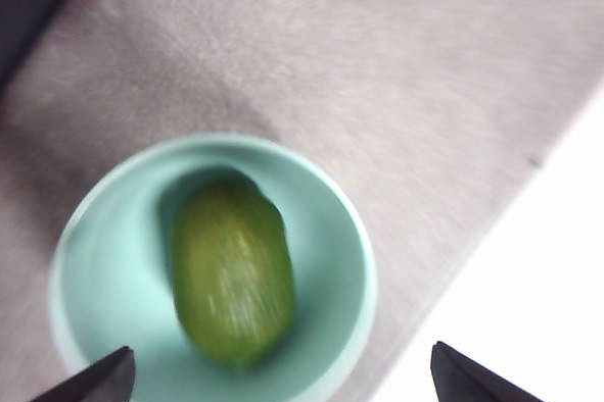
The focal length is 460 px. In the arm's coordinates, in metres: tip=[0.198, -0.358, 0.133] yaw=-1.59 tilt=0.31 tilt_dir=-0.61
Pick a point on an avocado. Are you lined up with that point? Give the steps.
Avocado: pixel (232, 269)
Going straight down, the gripper lands at: (259, 301)
Gap right in the image ≈ -0.010 m
Gap up in the image ≈ 0.014 m
Image right, in the arm's axes = (cos(yaw), sin(yaw)) = (cos(-1.59), sin(-1.59)) = (-0.019, -1.000)
Image up, in the arm's axes = (-sin(yaw), cos(yaw)) = (1.000, -0.019)
Move = gap right × image right + gap up × image up = -0.010 × (-0.019, -1.000) + 0.014 × (1.000, -0.019) = (0.014, 0.010) m
Target = tip + move = (0.198, -0.358) + (0.014, 0.010) = (0.212, -0.348) m
Length of the move = √(0.014² + 0.010²) = 0.017 m
Lined up (within 0.02 m)? 0.017 < 0.02, so yes
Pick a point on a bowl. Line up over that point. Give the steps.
Bowl: pixel (109, 283)
Going straight down, the gripper lands at: (259, 301)
Gap right in the image ≈ -0.061 m
Gap up in the image ≈ 0.005 m
Image right, in the arm's axes = (cos(yaw), sin(yaw)) = (cos(-1.59), sin(-1.59)) = (-0.019, -1.000)
Image up, in the arm's axes = (-sin(yaw), cos(yaw)) = (1.000, -0.019)
Move = gap right × image right + gap up × image up = -0.061 × (-0.019, -1.000) + 0.005 × (1.000, -0.019) = (0.006, 0.061) m
Target = tip + move = (0.198, -0.358) + (0.006, 0.061) = (0.204, -0.297) m
Length of the move = √(0.006² + 0.061²) = 0.061 m
Lined up to begin with (within 0.02 m)? 0.061 ≥ 0.02, so no
